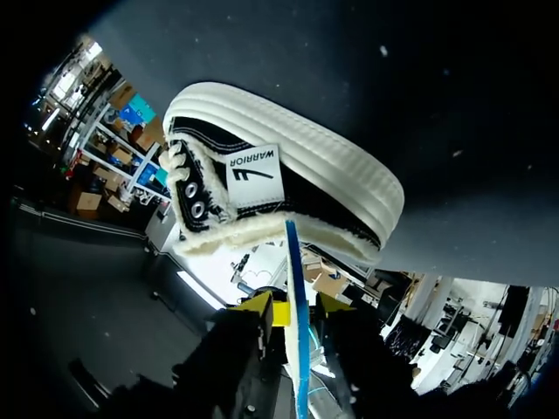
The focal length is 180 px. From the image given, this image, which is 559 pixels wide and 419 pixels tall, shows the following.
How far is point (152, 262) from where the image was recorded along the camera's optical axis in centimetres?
344.4

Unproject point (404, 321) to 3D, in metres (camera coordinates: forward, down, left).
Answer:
(1.347, 0.962, -1.106)

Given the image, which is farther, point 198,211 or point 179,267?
point 179,267

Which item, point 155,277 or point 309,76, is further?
point 155,277

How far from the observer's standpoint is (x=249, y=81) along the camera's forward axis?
0.300ft

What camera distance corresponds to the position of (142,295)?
2.642 m

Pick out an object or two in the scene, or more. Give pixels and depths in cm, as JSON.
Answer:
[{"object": "shoe", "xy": [289, 188], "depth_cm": 10.2}]

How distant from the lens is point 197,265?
11.854ft

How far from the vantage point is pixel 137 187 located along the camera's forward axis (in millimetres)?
2194

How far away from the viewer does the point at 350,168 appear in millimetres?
94

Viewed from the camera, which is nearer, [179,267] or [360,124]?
[360,124]

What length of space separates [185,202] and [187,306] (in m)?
3.925

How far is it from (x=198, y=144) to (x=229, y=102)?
3.8cm

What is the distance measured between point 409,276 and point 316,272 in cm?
134.9

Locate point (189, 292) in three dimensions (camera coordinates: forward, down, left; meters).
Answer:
(3.243, 1.471, 2.134)

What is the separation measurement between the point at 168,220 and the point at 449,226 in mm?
4524

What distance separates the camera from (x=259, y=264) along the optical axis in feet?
10.682

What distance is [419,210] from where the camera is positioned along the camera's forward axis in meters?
0.106
